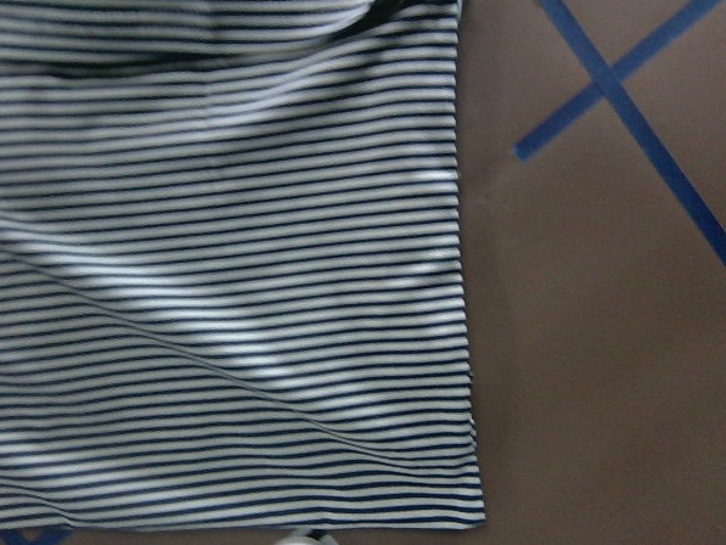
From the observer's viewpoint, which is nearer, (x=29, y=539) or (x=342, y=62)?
(x=342, y=62)

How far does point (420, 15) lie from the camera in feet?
0.937

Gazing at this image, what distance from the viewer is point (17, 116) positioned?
290 millimetres

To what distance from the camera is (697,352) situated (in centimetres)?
30.2

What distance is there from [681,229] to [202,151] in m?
0.256

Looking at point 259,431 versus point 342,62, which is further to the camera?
point 259,431

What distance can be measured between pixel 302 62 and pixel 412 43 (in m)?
0.058

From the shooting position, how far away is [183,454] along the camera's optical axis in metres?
0.311

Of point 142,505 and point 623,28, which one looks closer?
point 623,28

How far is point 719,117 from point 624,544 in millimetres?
239

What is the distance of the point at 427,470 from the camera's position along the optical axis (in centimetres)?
30.7

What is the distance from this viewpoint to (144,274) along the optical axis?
29.9 centimetres

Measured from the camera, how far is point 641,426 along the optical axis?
0.305m

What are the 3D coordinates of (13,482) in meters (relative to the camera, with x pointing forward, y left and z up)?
(0.311, 0.192, -0.115)

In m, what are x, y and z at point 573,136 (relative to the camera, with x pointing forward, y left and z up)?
(0.292, -0.110, 0.071)

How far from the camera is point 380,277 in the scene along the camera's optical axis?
297 mm

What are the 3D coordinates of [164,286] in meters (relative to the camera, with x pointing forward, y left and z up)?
(0.299, 0.105, -0.007)

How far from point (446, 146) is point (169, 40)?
15.1 centimetres

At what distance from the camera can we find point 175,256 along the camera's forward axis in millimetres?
300

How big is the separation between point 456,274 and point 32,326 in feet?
0.752

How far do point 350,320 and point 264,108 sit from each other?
0.119 meters
